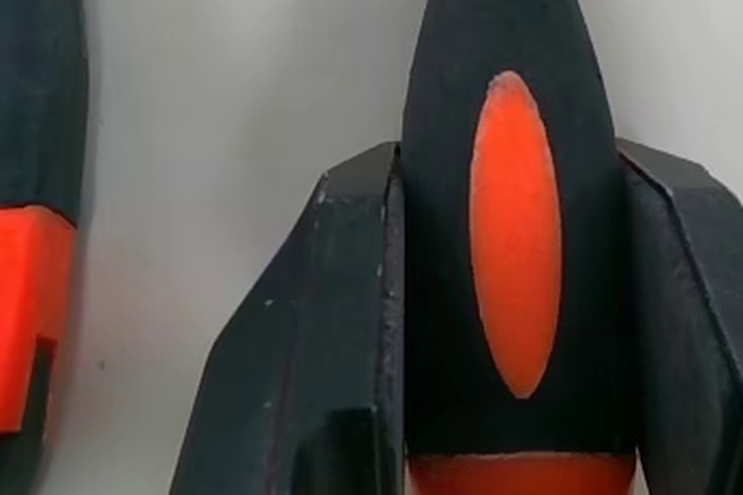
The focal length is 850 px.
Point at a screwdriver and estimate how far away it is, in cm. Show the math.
Location: (514, 234)
Opposite edges: (410, 93), (603, 88)
Apparent span = √((603 − 410)² + (93 − 88)²) = 193 px
True span ≈ 1.9 cm
Depth = focal length × true span / apparent span = 850 × 1.9 / 193 = 8.4 cm
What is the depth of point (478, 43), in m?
0.086
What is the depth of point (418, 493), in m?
0.079
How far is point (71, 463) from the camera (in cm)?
9.0
